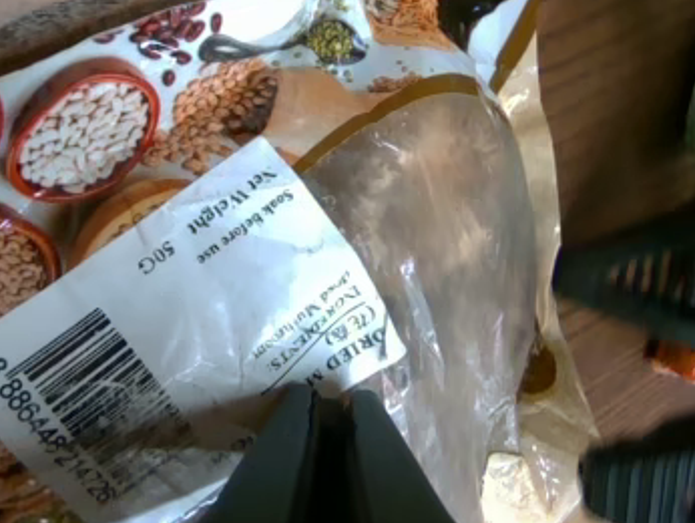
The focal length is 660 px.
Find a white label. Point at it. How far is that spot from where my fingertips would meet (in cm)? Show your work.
Where the fingertips would meet: at (317, 420), depth ~ 9.5 cm
White label: at (221, 308), depth ~ 9.7 cm
Forward = object depth - fingertip depth = 9.7 - 9.5 = 0.2 cm
Right of the fingertips ~ -1.4 cm
Down from the fingertips ~ -1.6 cm
Straight-line distance = sqrt(forward**2 + right**2 + down**2) = sqrt(0.2**2 + (-1.4)**2 + (-1.6)**2) = 2.1 cm
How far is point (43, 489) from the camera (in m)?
0.09
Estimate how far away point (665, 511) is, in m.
0.12
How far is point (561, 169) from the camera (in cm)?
18.1
